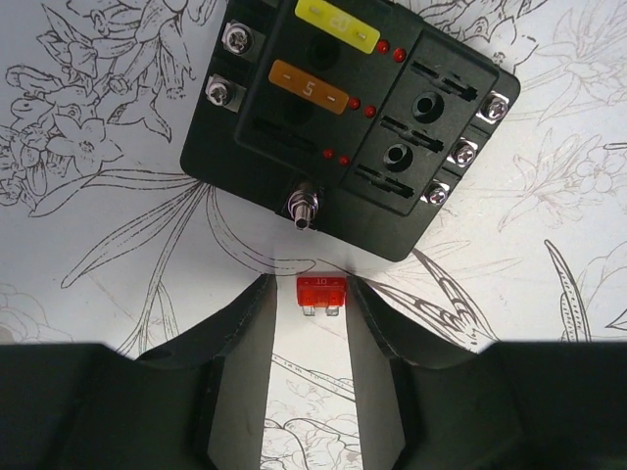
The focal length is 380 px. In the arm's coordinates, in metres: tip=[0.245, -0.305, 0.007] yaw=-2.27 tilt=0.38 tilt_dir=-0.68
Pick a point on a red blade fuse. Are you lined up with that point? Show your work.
Red blade fuse: at (316, 293)
Going straight down, the gripper lands at: (298, 281)
Offset right in the image ~ 0.007 m
Offset up in the image ~ -0.004 m
Image right, in the arm's axes = (cos(yaw), sin(yaw)) = (cos(-2.27), sin(-2.27)) = (-0.644, -0.765)
Image up, in the arm's axes = (-sin(yaw), cos(yaw)) = (0.765, -0.644)
Move = offset right * image right + offset up * image up = 0.007 * (-0.644, -0.765) + (-0.004) * (0.765, -0.644) = (-0.008, -0.003) m
Target = tip + move = (0.245, -0.305) + (-0.008, -0.003) = (0.237, -0.308) m
Distance to move = sqrt((-0.008)**2 + (-0.003)**2) = 0.009 m
Lined up (within 0.02 m)? 0.009 < 0.02, so yes
